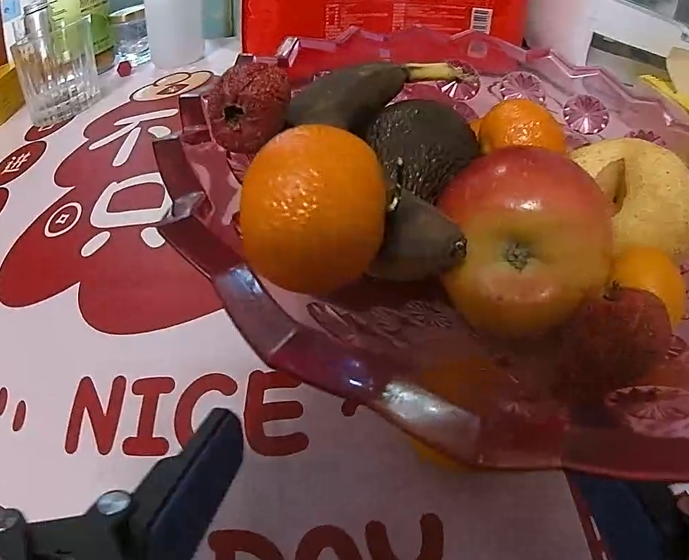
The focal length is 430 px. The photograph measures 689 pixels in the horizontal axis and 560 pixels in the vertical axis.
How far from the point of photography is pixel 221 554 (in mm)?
105

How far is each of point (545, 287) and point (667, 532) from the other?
0.084 metres

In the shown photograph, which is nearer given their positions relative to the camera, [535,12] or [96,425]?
[96,425]

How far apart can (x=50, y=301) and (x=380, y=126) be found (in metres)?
0.167

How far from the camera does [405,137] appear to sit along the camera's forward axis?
6.23 inches

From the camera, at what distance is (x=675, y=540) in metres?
0.050

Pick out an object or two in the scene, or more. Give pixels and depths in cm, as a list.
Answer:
- dark avocado (422, 144): 15.7 cm
- yellow pear-like fruit (654, 193): 13.1 cm
- red-yellow apple (524, 239): 12.4 cm
- blackened banana (352, 91): 16.6 cm

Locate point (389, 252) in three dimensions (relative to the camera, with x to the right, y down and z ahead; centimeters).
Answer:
(1.2, -0.7, 11.4)

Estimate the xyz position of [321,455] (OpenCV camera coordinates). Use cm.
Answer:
(-0.8, 5.4, 12.8)

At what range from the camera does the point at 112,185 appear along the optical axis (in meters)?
0.231

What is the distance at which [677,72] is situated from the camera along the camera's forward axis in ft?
0.898

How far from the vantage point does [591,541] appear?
0.335ft

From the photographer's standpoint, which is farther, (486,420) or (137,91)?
(137,91)

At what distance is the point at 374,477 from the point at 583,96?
246 millimetres

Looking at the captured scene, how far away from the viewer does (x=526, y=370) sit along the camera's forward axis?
122 mm

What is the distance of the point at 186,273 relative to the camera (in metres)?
0.181

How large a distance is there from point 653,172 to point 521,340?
0.088 metres

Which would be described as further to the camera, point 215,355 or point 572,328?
point 215,355
